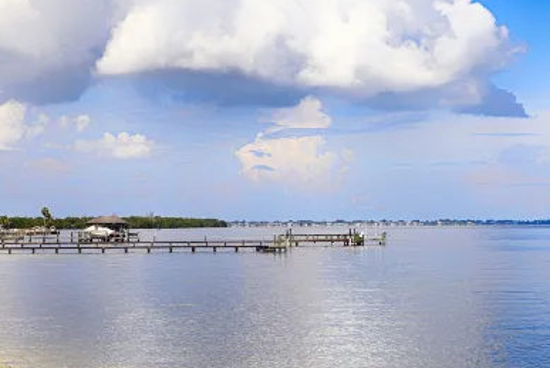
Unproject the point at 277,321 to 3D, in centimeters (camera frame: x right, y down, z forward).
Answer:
(20, 972, 5028)

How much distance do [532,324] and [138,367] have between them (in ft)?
87.4

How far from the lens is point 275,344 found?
41.1m

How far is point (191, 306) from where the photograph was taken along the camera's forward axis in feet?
192

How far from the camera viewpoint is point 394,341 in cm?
4106

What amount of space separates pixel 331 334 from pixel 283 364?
31.8 ft

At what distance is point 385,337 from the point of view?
42.7 m

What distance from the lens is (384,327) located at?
46613 mm

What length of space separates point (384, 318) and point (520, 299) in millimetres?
17494

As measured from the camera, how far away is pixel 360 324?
48.4 meters

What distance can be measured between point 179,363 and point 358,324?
16764 millimetres

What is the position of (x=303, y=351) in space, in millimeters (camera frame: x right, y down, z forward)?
(1547, 9145, 38712)

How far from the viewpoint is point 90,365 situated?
34819 mm

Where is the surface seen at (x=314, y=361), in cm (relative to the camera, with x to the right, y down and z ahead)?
(201, 899, 3587)

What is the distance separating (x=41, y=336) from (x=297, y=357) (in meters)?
17.0

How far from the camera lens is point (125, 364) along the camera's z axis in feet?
115

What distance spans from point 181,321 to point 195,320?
3.64 ft

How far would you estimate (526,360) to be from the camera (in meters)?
34.7
